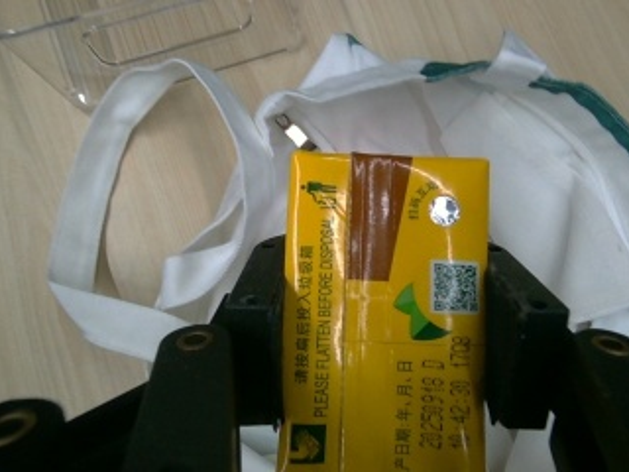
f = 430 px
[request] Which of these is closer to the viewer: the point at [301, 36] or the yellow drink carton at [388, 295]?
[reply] That's the yellow drink carton at [388, 295].
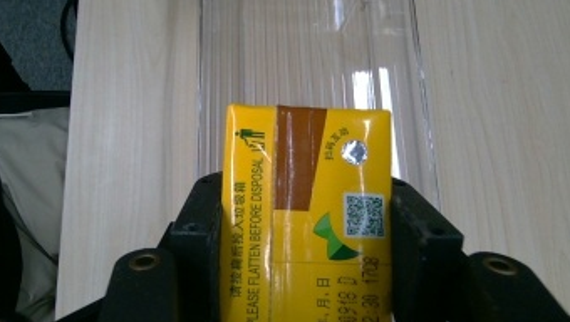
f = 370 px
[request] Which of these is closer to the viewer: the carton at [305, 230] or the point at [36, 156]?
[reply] That's the carton at [305, 230].
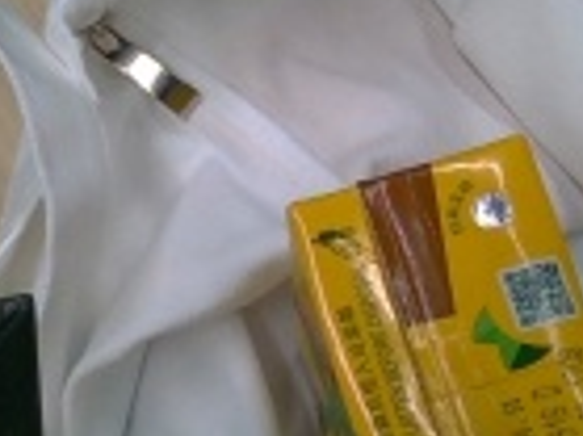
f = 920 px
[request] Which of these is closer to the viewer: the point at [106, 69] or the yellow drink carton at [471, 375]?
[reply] That's the yellow drink carton at [471, 375].
